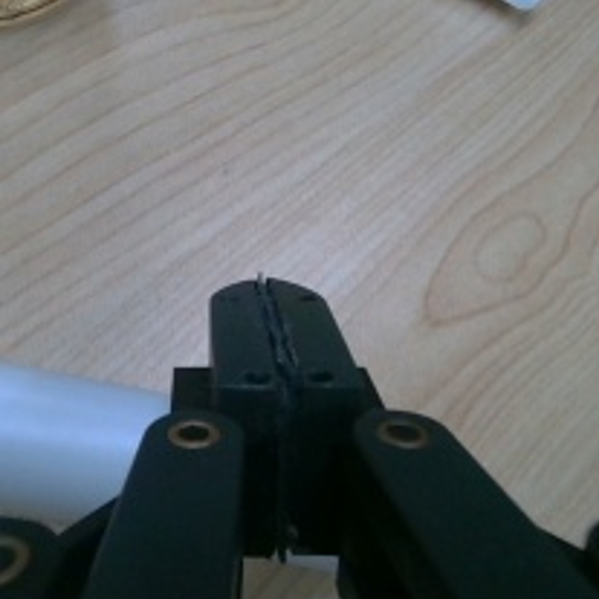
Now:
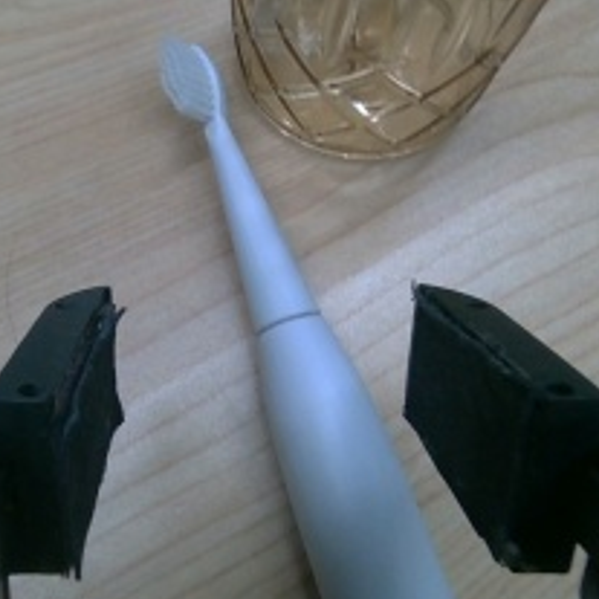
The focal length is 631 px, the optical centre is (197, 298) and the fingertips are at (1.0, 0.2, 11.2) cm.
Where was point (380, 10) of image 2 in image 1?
out of view
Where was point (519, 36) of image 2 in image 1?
out of view
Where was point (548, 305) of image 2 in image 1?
[163, 141]
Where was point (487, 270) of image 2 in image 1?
[104, 116]
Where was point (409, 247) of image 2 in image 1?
[24, 103]
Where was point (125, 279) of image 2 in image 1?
out of view
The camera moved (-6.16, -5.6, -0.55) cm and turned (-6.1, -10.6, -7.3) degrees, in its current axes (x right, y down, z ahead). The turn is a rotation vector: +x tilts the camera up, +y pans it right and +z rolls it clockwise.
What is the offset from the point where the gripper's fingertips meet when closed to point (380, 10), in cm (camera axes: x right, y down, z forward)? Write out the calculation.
In image 1: out of view, so can't triangulate
Depth by eye ≈ 12.7 cm
Right of the camera = (x - centre x) · depth / focal length = (380 - 197) · 12.7 / 631 = 3.7 cm
Down from the camera = (y - centre y) · depth / focal length = (10 - 298) · 12.7 / 631 = -5.8 cm
From the fingertips = (right, down, depth) - fingertips = (3.7, -5.8, 12.7) - (1.0, 0.2, 11.2) = (2.7, -6.0, 1.5) cm
If I closed now, would that point be between the fingertips? no
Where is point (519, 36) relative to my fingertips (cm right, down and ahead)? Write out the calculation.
In image 1: out of view, so can't triangulate
Depth by eye ≈ 13.6 cm
Right of the camera = (x - centre x) · depth / focal length = (519 - 197) · 13.6 / 631 = 6.9 cm
Down from the camera = (y - centre y) · depth / focal length = (36 - 298) · 13.6 / 631 = -5.6 cm
From the fingertips = (right, down, depth) - fingertips = (6.9, -5.6, 13.6) - (1.0, 0.2, 11.2) = (5.9, -5.8, 2.4) cm
If I closed now, would that point be between the fingertips? no
